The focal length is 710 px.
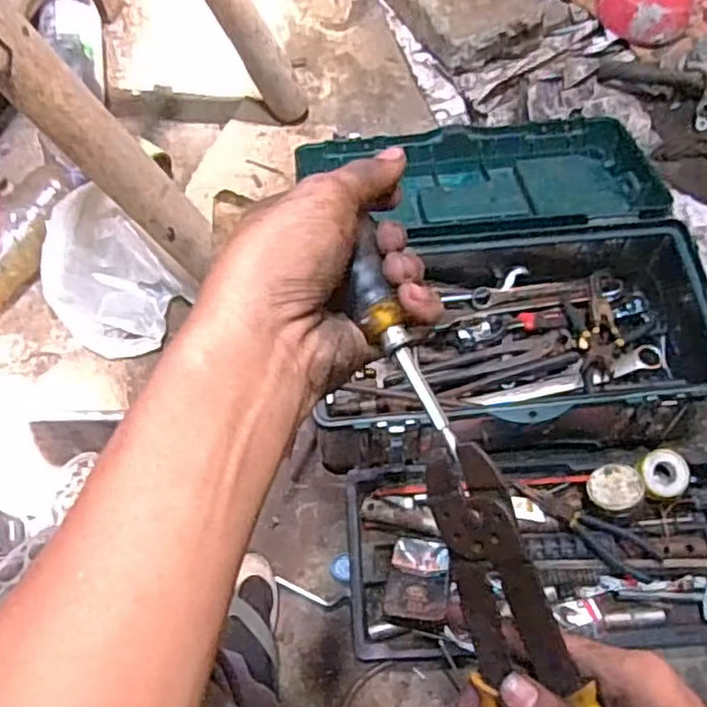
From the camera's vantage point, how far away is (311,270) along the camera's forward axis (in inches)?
10.48

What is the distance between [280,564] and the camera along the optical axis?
79.2 cm

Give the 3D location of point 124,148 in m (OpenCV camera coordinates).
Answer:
(-0.223, -0.196, 0.715)

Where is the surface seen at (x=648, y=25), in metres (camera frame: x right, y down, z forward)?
(0.437, -0.480, 1.106)

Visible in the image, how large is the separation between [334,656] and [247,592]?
11.7 centimetres

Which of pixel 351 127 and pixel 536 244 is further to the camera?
pixel 351 127

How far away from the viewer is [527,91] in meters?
1.097

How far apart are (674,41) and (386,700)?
3.363 ft

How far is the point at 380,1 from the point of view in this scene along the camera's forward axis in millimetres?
1219

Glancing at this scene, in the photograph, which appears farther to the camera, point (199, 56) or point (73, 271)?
point (199, 56)

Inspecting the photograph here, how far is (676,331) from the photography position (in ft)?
2.843

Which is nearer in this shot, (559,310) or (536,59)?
(559,310)

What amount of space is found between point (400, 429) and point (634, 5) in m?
0.785

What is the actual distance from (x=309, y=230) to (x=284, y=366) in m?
0.051

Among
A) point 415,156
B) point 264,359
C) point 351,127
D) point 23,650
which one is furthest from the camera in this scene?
point 351,127

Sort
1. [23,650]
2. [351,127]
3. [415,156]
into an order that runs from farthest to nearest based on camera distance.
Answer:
[351,127] → [415,156] → [23,650]

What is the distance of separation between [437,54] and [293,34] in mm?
237

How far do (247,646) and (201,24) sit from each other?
0.969 metres

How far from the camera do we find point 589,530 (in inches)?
29.48

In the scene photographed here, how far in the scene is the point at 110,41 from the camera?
3.899 feet

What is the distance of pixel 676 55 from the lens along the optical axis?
1126 mm

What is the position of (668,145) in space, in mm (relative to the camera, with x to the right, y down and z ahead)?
(465, -303, 1083)

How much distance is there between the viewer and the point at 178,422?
0.244 metres
